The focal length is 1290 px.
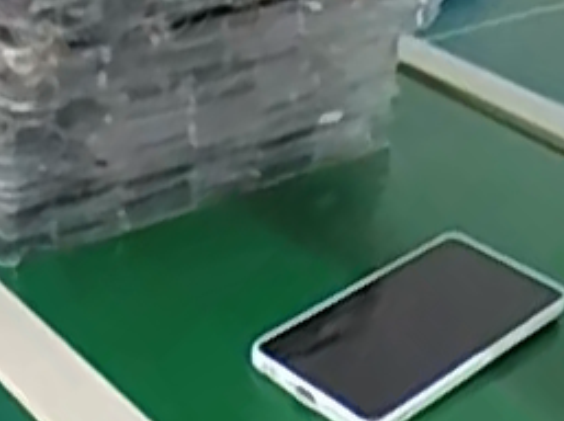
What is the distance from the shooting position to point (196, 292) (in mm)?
847

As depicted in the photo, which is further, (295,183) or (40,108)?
(295,183)

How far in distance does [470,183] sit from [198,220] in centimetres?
18.7

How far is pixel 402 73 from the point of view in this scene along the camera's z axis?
2.752 ft

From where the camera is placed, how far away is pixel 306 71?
80.4cm

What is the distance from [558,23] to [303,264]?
41.3cm

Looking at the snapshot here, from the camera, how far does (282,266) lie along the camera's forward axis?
86.4cm

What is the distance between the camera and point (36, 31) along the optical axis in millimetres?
661

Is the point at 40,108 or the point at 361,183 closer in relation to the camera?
the point at 40,108

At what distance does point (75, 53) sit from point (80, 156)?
0.061 m

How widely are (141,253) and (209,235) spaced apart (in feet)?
0.153

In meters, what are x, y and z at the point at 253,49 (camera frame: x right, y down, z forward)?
(-0.017, -0.094, 0.748)

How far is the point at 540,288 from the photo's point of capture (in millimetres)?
692

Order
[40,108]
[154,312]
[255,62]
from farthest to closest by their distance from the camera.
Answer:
[154,312] → [255,62] → [40,108]

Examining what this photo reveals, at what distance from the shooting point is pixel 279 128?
2.588 feet

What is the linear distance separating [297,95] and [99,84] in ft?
0.546

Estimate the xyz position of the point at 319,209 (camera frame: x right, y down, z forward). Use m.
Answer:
(0.024, -0.001, 0.849)

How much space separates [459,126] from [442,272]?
0.587 ft

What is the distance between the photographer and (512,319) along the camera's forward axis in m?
0.669

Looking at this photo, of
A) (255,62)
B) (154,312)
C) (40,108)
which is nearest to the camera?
(40,108)

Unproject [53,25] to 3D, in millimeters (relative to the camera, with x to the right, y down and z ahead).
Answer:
(-118, -96, 657)

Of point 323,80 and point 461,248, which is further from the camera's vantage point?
point 323,80

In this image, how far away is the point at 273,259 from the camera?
85.8 cm
